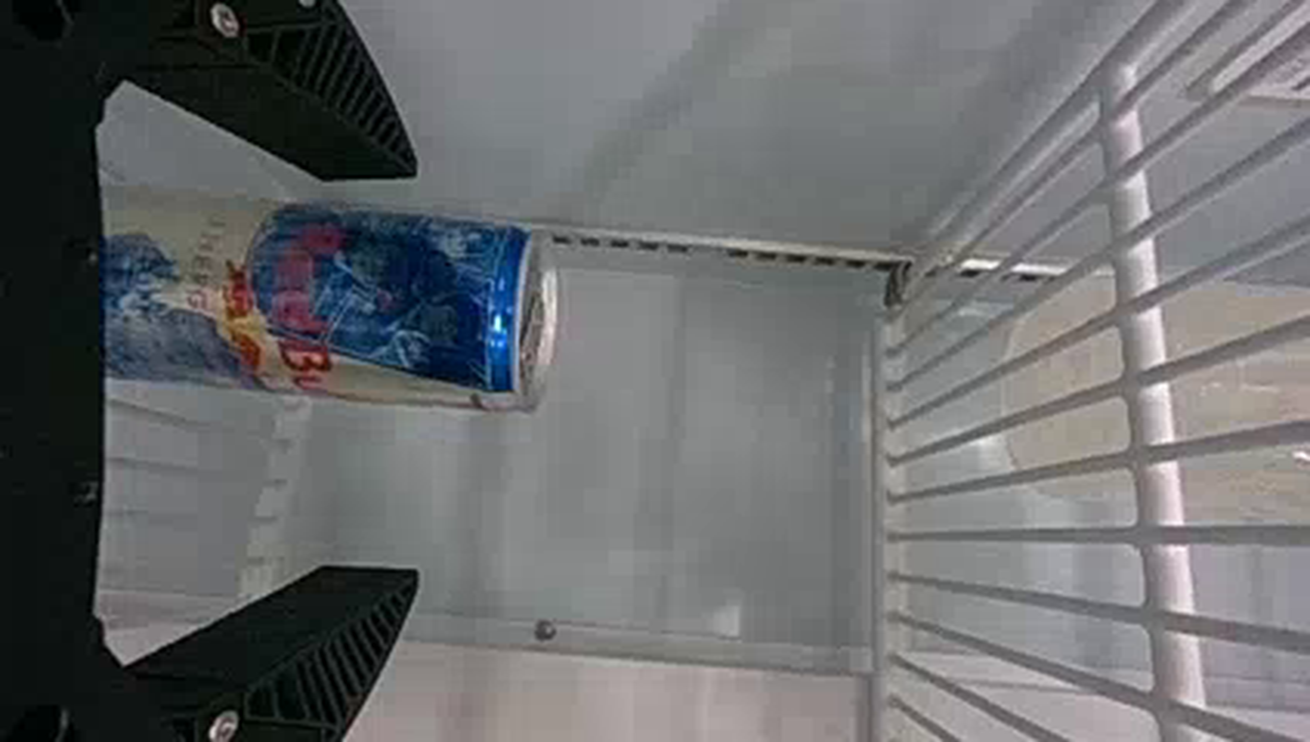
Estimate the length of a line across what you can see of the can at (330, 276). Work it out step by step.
Actual span ~ 5.0 cm
Edge pixels: (321, 394), (336, 206)
Apparent span = sqrt((336 - 321)**2 + (394 - 206)**2) = 189 px
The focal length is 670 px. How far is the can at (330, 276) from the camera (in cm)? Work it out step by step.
Distance from the camera = focal length * actual span / apparent span = 670 * 5.0 / 189 = 17.7 cm
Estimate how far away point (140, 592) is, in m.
0.246
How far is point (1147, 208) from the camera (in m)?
0.159
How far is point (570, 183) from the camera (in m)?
0.277
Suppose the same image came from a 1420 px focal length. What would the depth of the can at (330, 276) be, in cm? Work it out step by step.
Distance from the camera = focal length * actual span / apparent span = 1420 * 5.0 / 189 = 37.6 cm
